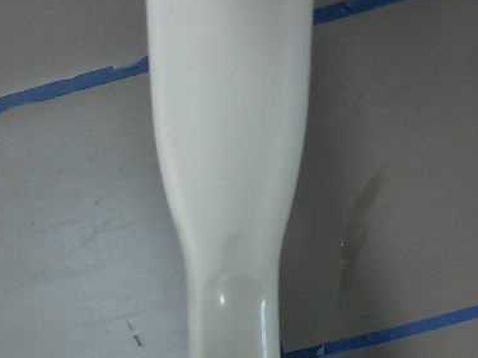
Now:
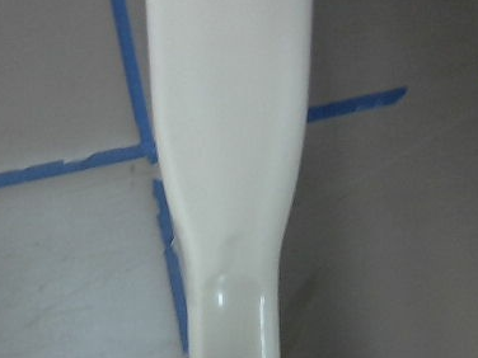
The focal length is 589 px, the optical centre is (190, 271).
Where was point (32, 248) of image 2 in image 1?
[85, 160]
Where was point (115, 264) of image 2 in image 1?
hidden
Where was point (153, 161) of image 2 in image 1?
hidden
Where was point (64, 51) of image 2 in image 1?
out of view
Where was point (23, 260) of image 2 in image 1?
[77, 174]
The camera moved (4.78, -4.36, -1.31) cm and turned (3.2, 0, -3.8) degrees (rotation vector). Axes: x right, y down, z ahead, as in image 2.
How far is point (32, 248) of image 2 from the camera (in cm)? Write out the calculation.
Same point in image 1: (85, 160)
Lens distortion: small
Corrected for the turn = (85, 160) rotated by (-3.2, 0, 3.8) degrees = (92, 187)
Shift in y = 187 - 248 = -61 px
Pixels from centre = 187 - 271 = -84 px
Depth = (focal length · move down - pixels from centre · move ahead) / shift = (589 · (-4.36) - (-84) · (-1.31)) / (-61) = (-2568.04 - 110.04) / (-61) = -2678.08 / (-61) = 43.9 cm
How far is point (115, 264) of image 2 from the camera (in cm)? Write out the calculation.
Same point in image 1: hidden, so can't triangulate
Depth ≈ 44.2 cm
